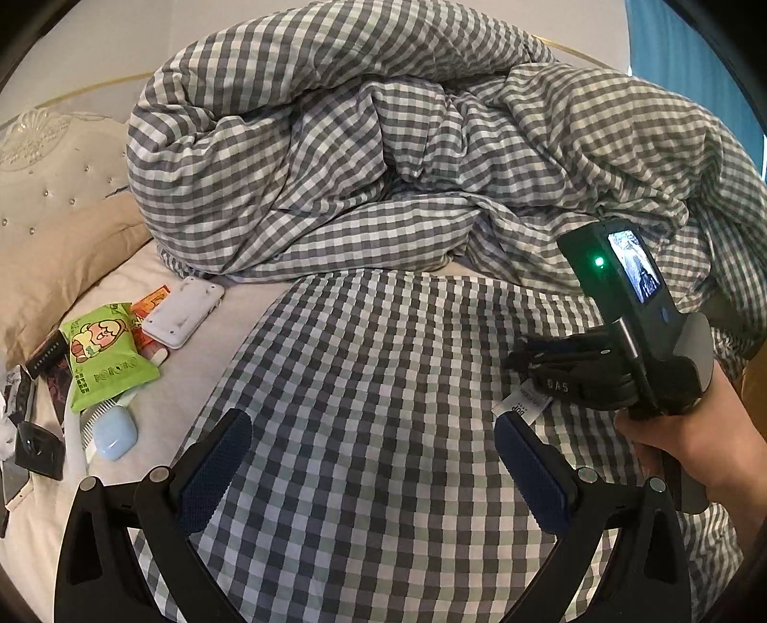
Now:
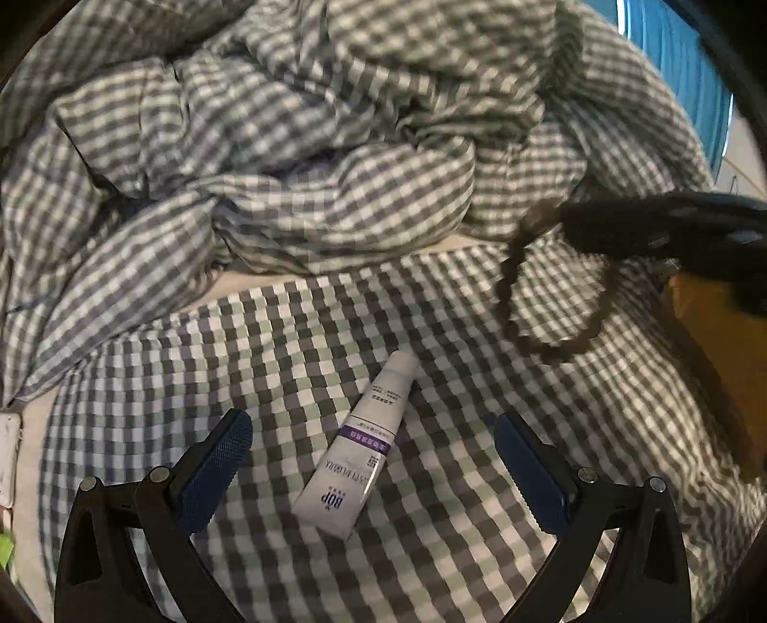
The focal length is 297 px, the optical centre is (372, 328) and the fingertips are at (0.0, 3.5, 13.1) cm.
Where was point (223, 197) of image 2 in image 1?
[484, 211]
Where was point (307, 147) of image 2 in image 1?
[540, 200]
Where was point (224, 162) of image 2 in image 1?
[483, 186]
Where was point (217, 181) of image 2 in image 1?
[481, 199]
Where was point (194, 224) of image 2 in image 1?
[463, 221]
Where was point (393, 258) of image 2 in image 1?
[574, 294]
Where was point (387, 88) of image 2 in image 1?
[597, 179]
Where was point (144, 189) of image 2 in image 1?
[417, 178]
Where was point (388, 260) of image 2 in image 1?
[570, 294]
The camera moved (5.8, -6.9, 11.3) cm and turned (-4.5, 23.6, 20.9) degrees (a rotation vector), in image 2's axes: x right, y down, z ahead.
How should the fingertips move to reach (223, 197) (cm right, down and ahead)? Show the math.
In image 1: (484, 211)
Lens distortion: too large to triangulate
Depth ≈ 18.9 cm
Right of the camera ≈ -11.4 cm
Down from the camera ≈ -9.9 cm
Offset = (right, down, depth) - fingertips = (-11.4, -9.9, 18.9) - (0.0, 3.5, 13.1) = (-11.4, -13.4, 5.8) cm
Would closing now pinch that exact spot? no
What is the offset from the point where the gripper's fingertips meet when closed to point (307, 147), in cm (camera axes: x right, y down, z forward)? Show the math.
In image 1: (540, 200)
Lens distortion: too large to triangulate
Depth ≈ 20.6 cm
Right of the camera ≈ -5.3 cm
Down from the camera ≈ -14.8 cm
Offset = (right, down, depth) - fingertips = (-5.3, -14.8, 20.6) - (0.0, 3.5, 13.1) = (-5.3, -18.3, 7.5) cm
Would closing now pinch that exact spot? no
